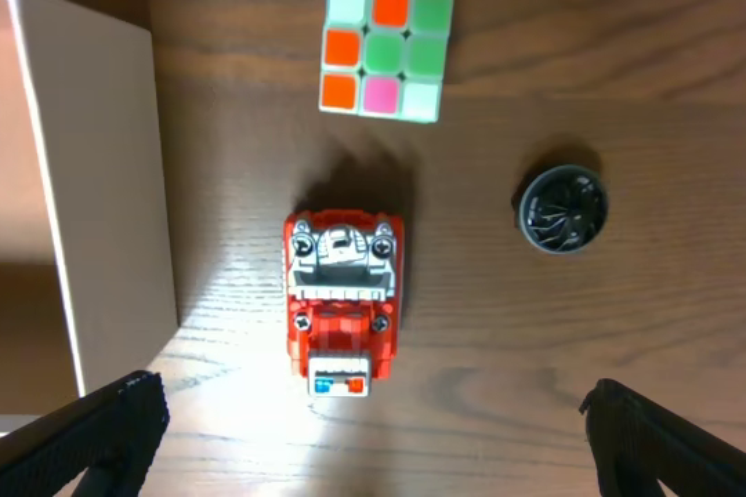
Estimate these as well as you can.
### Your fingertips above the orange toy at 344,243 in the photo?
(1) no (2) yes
1

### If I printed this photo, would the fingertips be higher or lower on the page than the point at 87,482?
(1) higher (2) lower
1

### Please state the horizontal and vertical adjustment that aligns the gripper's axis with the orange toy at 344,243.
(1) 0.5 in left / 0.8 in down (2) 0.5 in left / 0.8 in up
1

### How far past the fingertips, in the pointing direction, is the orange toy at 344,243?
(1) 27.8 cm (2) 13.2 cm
2

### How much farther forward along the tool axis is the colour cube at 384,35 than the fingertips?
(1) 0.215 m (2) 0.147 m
2

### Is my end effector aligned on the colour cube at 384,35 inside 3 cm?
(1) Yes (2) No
2

